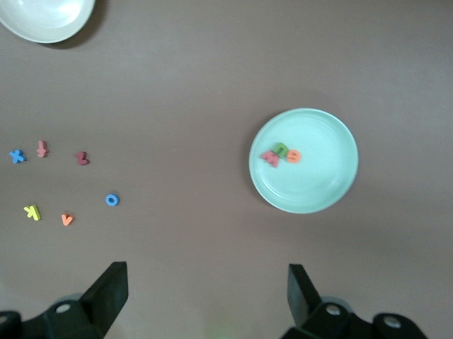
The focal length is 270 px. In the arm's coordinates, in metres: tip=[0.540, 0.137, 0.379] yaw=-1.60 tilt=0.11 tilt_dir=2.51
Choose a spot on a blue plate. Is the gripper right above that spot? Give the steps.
Blue plate: at (306, 186)
Where the gripper would land: (232, 160)
Gap right in the picture ≈ 0.144 m
Gap up in the picture ≈ -0.052 m
Picture right, in the arm's axes = (cos(yaw), sin(yaw)) = (cos(-1.60), sin(-1.60)) = (-0.029, -1.000)
Picture up, in the arm's axes = (-sin(yaw), cos(yaw)) = (1.000, -0.029)
Move = gap right × picture right + gap up × picture up = 0.144 × (-0.029, -1.000) + (-0.052) × (1.000, -0.029) = (-0.056, -0.142) m
Goal = tip + move = (0.540, 0.137) + (-0.056, -0.142) = (0.484, -0.005) m
Length of the move = √((-0.056)² + (-0.142)²) = 0.153 m
Lined up (within 0.02 m)? 0.153 ≥ 0.02, so no
